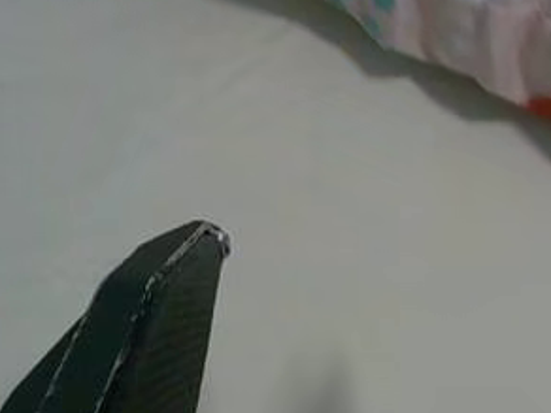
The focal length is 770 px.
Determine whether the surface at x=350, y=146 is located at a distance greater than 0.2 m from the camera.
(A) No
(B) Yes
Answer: B
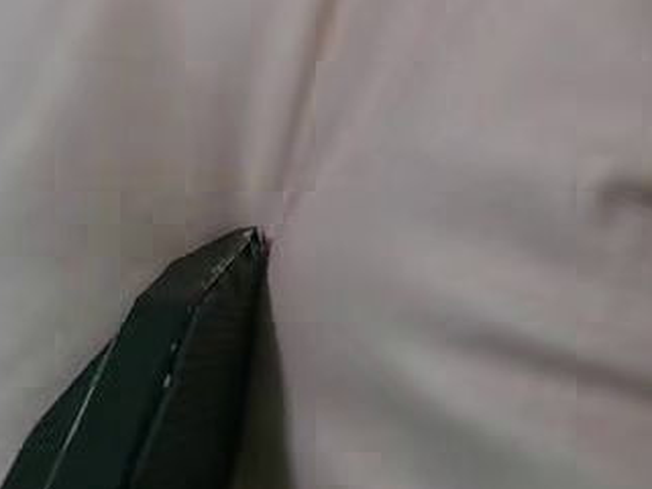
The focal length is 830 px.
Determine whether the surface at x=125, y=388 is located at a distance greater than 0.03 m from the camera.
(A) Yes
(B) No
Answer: A
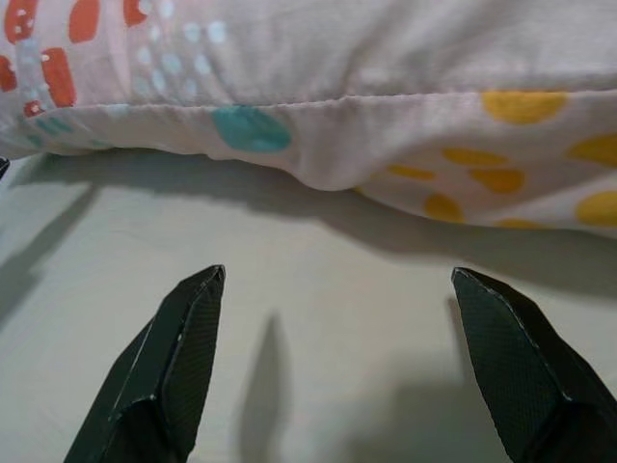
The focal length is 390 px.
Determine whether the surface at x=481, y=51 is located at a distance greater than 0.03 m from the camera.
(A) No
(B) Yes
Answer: B
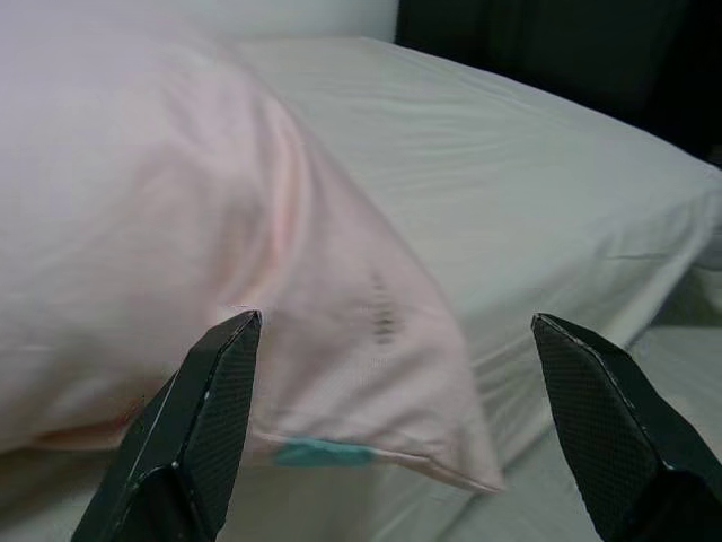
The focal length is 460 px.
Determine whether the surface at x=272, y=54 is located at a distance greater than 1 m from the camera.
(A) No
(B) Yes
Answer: A
